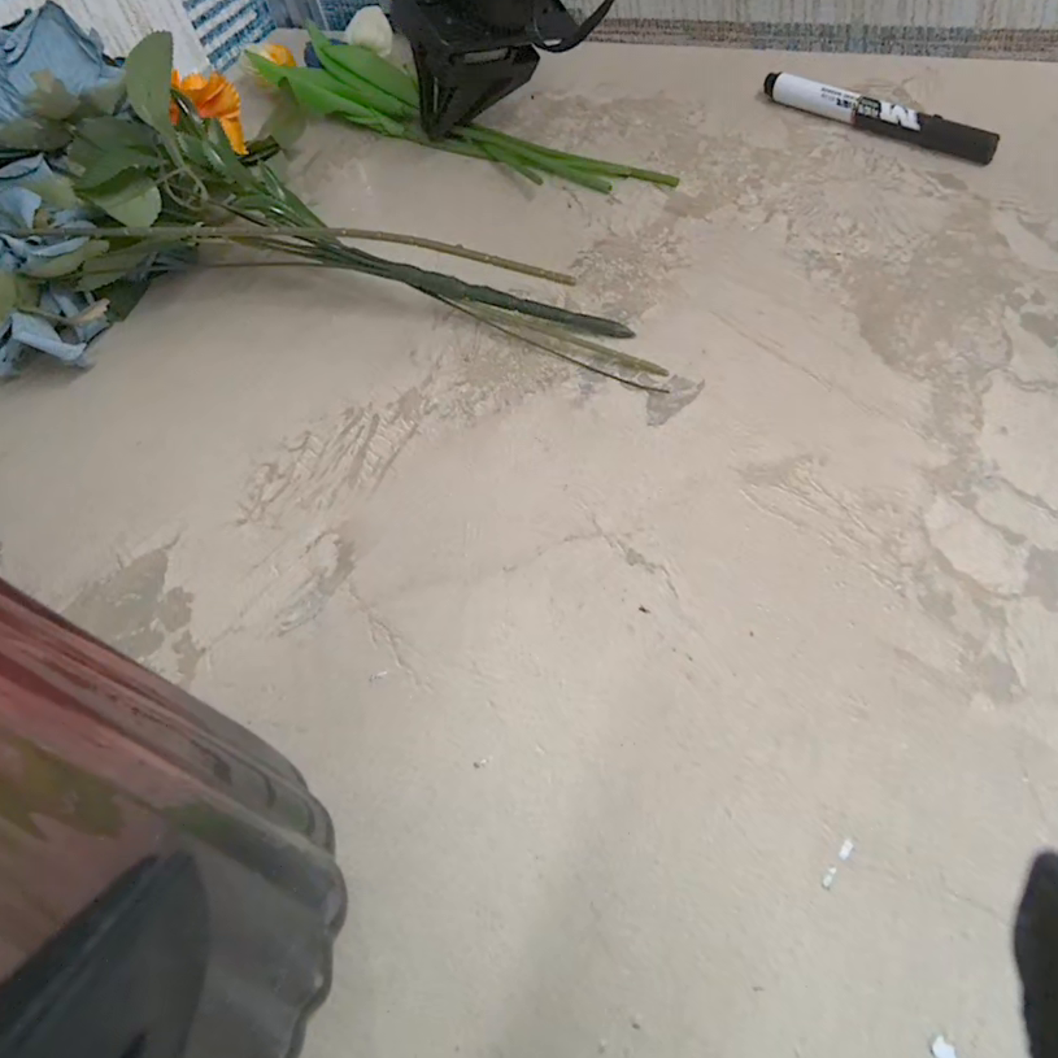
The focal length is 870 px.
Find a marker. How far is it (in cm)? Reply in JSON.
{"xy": [809, 96], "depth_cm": 52.4}
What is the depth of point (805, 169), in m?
0.496
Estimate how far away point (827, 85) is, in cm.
54.8
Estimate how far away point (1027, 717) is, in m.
0.278
